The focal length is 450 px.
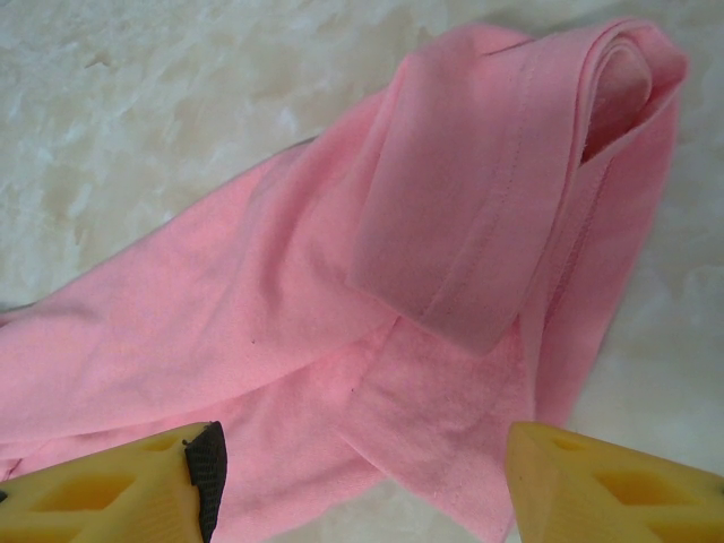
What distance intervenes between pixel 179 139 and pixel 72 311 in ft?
0.365

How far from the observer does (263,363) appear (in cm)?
17.9

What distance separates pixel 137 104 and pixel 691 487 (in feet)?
1.046

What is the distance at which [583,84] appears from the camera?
13.5 centimetres

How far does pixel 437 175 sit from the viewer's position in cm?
14.9

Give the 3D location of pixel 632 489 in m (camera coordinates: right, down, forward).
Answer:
(0.044, 0.034, 0.071)

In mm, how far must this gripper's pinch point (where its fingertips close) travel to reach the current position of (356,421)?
72

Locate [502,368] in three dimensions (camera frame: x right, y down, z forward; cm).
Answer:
(4.7, 3.1, 14.9)

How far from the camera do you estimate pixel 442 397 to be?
0.154m

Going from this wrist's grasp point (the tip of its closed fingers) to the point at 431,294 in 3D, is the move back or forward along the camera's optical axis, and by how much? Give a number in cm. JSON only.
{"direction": "forward", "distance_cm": 5.5}

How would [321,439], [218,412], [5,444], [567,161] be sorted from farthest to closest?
[5,444], [218,412], [321,439], [567,161]

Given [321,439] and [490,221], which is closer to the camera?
[490,221]

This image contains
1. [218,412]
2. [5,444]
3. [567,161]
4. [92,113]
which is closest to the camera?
[567,161]

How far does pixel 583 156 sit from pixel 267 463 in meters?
0.165

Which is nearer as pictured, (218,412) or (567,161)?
(567,161)

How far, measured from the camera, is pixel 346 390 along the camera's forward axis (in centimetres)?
17.4

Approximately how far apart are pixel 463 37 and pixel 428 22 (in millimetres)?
50

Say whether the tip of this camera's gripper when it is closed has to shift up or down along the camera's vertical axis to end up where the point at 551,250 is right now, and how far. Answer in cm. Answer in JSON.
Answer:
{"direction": "up", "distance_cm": 4.4}

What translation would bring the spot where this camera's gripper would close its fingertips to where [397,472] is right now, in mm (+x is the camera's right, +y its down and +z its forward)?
(12, 32, 59)

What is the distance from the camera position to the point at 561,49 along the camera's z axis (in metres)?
0.142

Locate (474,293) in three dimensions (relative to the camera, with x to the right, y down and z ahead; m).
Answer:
(0.037, 0.006, 0.145)

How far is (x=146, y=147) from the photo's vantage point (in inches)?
10.49

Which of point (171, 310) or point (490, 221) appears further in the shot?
point (171, 310)

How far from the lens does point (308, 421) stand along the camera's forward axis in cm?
17.8

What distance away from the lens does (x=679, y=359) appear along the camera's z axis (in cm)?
13.7

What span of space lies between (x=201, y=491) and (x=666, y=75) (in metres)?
0.181

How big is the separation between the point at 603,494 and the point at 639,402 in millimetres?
93
